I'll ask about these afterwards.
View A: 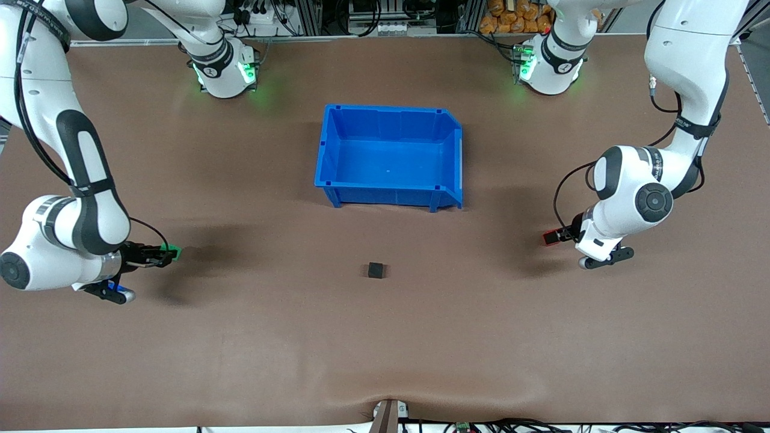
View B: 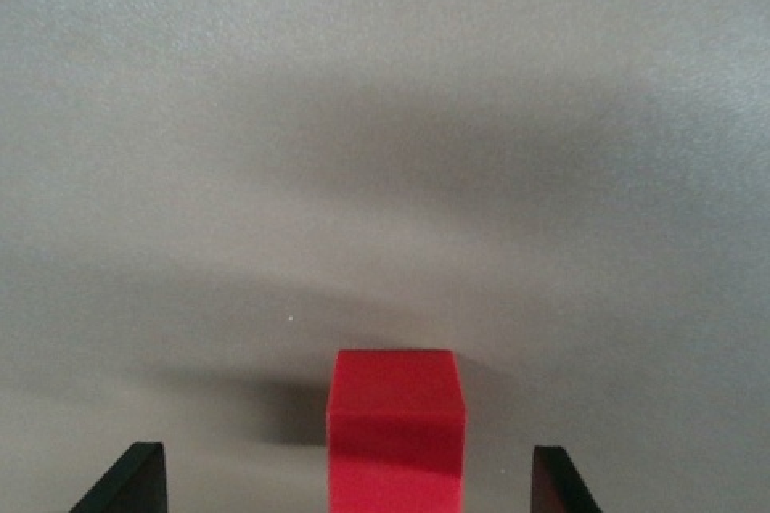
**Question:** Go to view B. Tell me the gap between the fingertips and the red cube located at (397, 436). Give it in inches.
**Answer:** 1.1 inches.

